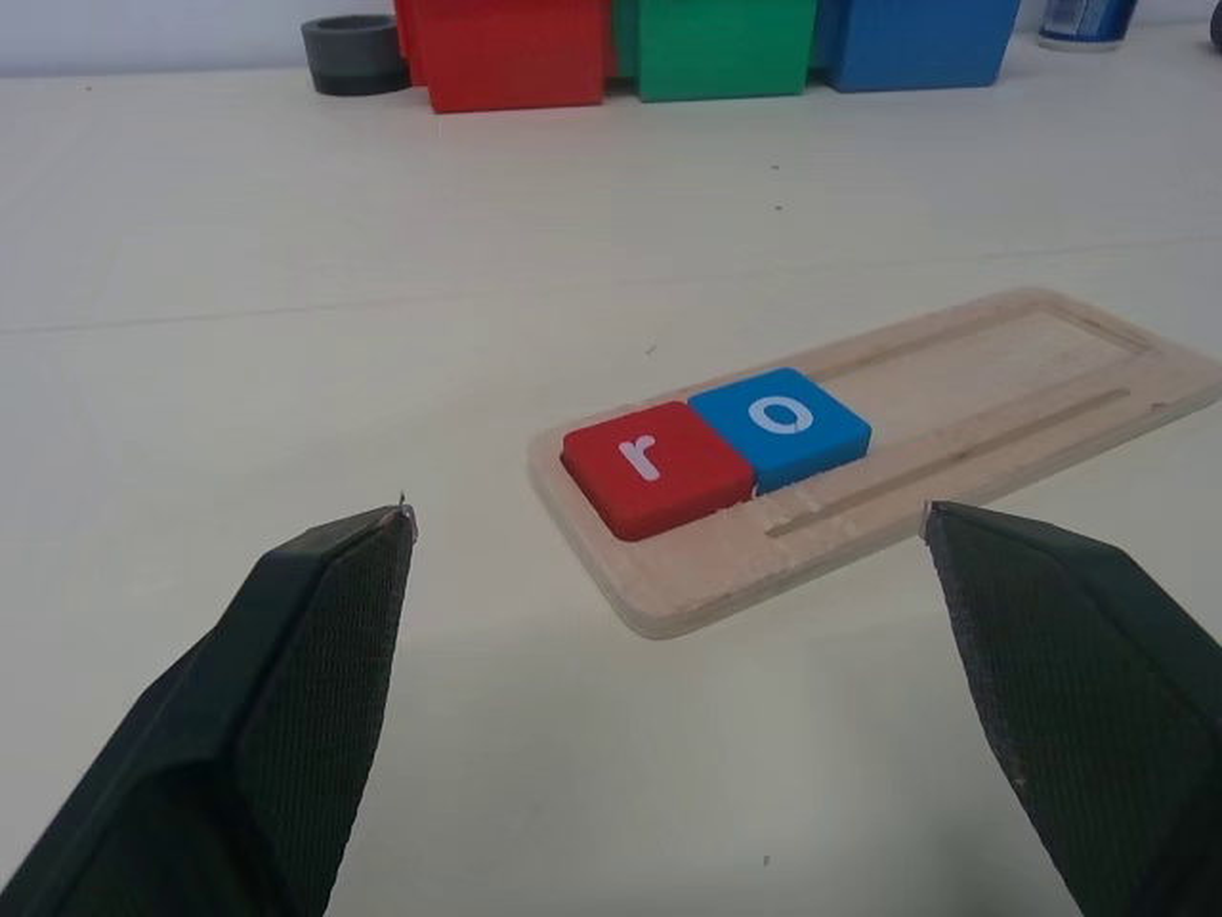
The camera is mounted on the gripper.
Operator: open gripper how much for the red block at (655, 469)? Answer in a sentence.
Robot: My estimate is 3.3 cm.
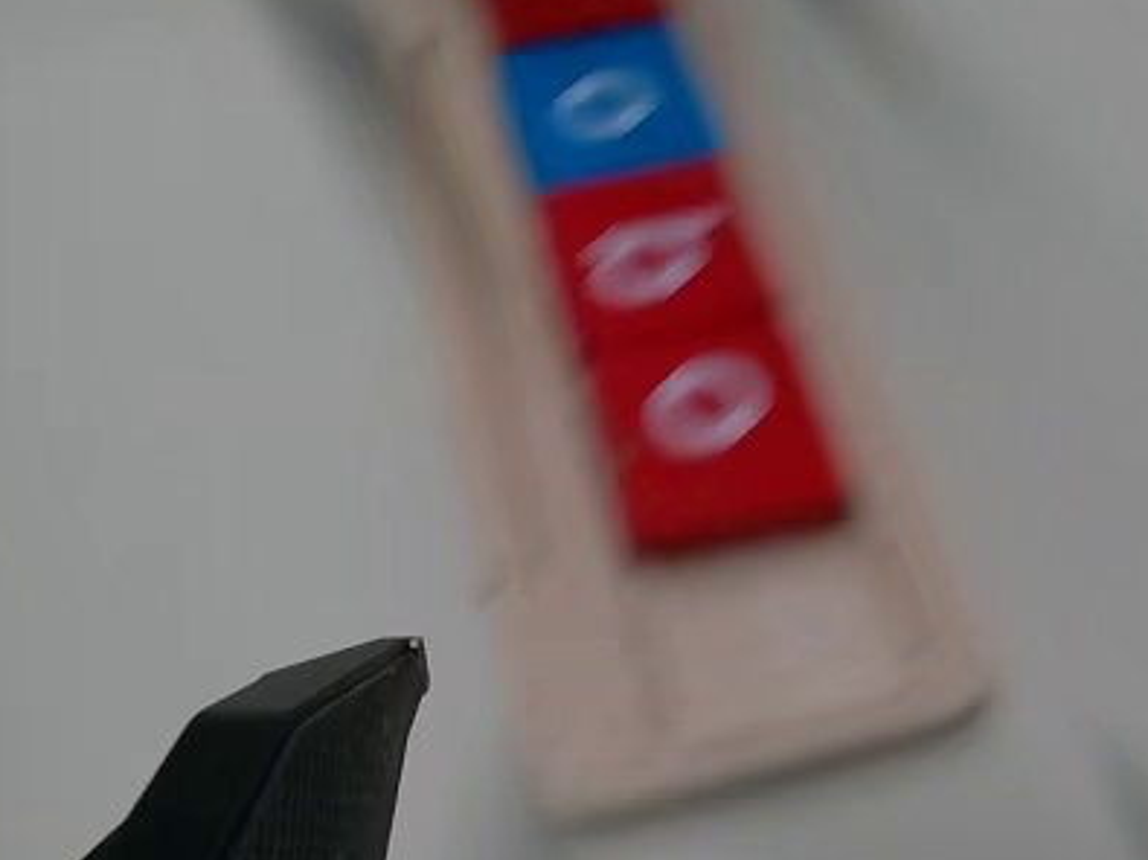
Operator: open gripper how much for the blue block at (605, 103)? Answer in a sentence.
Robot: My estimate is 3.0 cm.
